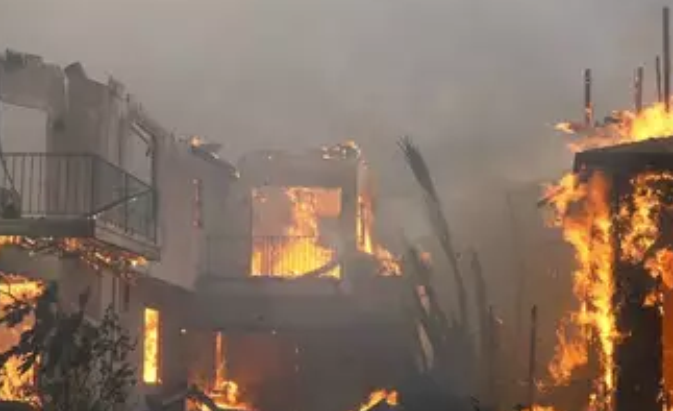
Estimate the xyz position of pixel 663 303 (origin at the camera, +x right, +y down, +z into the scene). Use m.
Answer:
(5.01, 1.51, 16.18)

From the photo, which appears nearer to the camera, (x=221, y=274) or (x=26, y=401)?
(x=26, y=401)

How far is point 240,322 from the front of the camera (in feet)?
90.0

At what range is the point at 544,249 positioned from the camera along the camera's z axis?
30984 mm

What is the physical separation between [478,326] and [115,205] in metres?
10.7

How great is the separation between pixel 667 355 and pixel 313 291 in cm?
1274

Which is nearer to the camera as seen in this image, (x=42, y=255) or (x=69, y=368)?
(x=69, y=368)

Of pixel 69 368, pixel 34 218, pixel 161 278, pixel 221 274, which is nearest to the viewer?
pixel 69 368

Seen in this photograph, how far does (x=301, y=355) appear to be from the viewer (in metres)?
28.0

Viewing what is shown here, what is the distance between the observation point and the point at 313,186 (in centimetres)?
3196

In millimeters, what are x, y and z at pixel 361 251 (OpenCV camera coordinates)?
(727, 1309, 30975)

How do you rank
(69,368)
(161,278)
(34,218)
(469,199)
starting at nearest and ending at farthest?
1. (69,368)
2. (34,218)
3. (161,278)
4. (469,199)

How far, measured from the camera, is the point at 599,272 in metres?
16.7

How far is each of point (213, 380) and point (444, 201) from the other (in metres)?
12.1

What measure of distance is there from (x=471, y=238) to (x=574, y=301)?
5.64m

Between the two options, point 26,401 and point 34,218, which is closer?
point 26,401

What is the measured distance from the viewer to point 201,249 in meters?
28.3

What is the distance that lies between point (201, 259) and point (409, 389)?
8271 mm

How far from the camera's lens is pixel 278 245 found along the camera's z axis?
30.2m

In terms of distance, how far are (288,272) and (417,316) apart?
540 cm

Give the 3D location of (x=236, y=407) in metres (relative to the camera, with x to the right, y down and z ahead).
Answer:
(-2.43, 4.98, 27.14)

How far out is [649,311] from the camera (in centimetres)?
1552

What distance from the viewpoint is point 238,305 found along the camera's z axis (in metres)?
27.6
